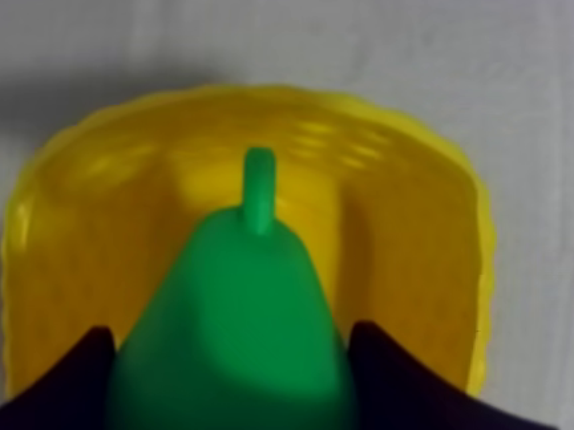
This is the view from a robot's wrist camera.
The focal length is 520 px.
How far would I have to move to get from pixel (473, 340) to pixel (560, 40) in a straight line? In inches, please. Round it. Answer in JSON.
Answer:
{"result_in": 9}
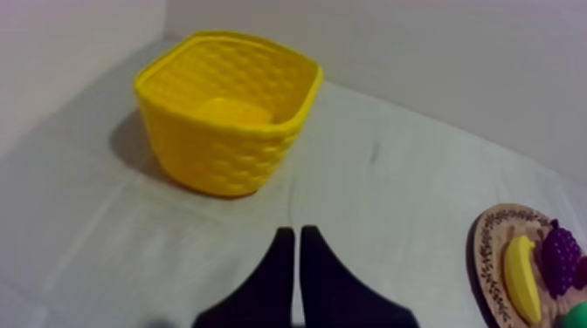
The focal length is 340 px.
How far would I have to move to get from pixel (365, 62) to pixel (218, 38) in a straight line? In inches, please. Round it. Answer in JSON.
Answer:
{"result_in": 12}
